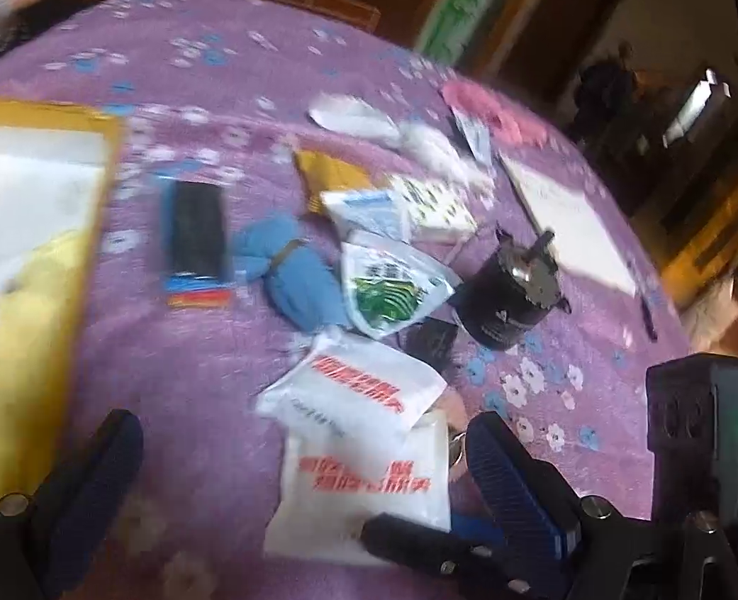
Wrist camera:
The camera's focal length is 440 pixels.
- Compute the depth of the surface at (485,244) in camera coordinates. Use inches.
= 14.8
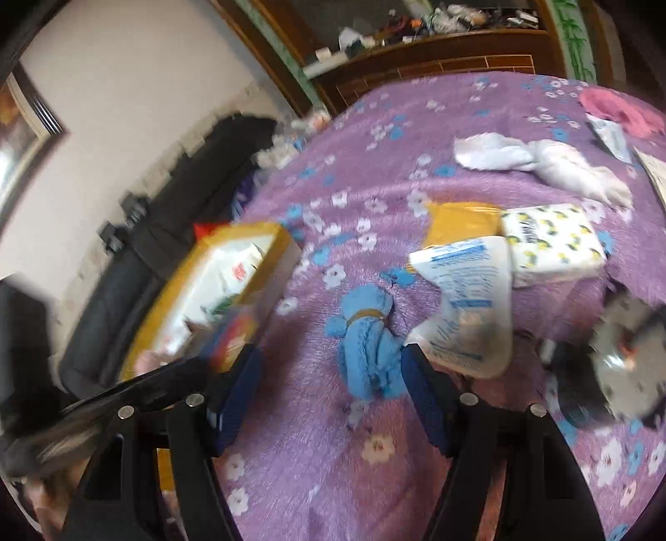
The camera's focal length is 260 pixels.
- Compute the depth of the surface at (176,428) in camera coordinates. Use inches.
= 2.3
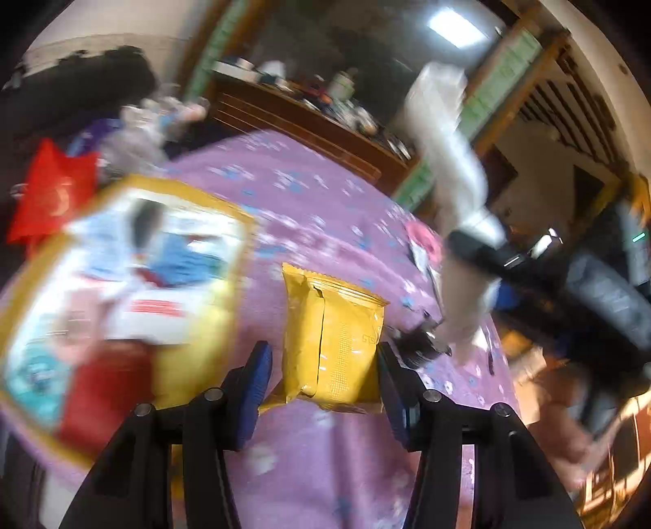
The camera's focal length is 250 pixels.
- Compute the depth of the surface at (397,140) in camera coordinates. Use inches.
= 46.9
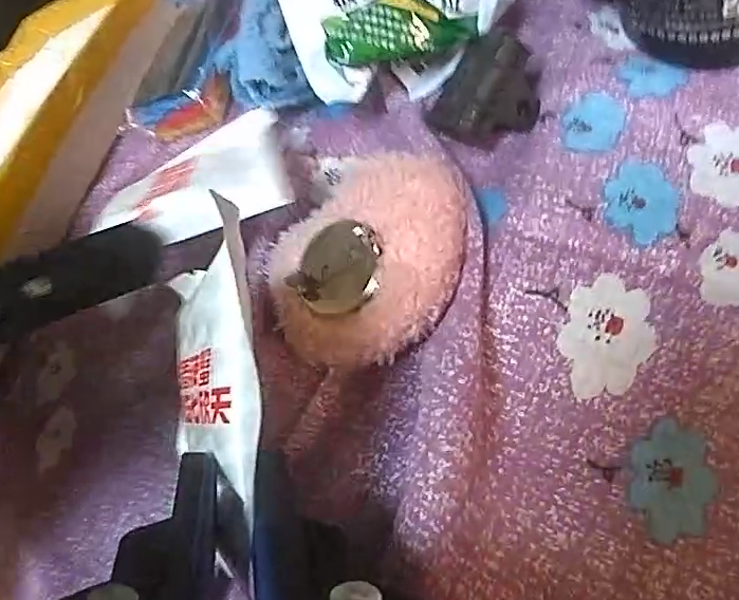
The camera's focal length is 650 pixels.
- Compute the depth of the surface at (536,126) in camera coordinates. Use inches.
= 6.7
